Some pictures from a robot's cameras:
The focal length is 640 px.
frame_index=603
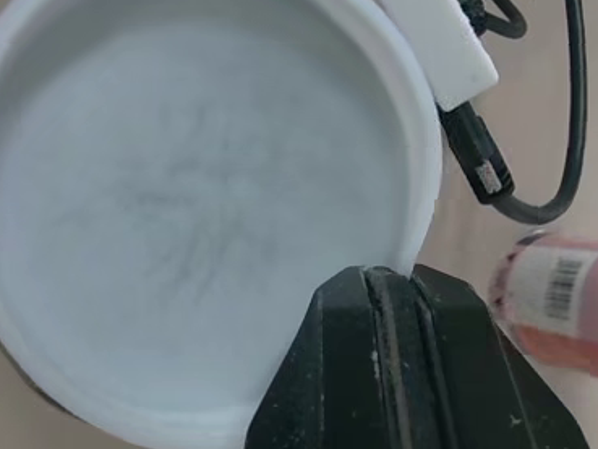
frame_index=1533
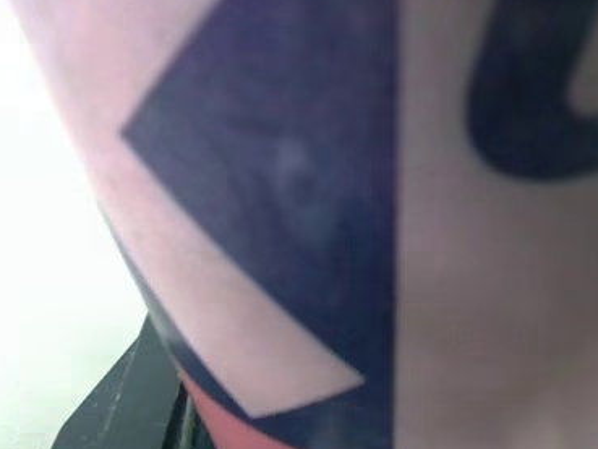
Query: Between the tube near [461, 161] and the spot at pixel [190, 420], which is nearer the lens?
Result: tube near [461, 161]
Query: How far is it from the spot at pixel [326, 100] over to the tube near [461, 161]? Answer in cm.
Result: 0.9
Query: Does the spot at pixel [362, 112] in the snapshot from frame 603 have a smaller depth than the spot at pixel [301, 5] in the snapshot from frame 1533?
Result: no
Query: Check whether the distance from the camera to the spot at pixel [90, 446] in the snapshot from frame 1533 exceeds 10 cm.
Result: no
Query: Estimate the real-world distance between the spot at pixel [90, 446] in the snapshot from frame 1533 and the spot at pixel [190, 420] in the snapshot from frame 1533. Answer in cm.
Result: 1.0
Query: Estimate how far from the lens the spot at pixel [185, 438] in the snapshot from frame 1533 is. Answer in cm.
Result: 6.3
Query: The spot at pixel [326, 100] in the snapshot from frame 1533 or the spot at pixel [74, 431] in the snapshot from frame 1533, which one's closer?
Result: spot at pixel [326, 100] in the snapshot from frame 1533
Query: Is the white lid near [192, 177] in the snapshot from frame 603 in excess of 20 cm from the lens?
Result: no
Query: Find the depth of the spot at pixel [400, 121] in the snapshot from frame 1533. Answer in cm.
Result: 3.8
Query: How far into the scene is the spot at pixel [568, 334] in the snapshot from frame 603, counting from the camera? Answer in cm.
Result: 26.8
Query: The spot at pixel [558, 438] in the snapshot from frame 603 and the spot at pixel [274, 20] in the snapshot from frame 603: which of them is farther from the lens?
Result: spot at pixel [274, 20] in the snapshot from frame 603
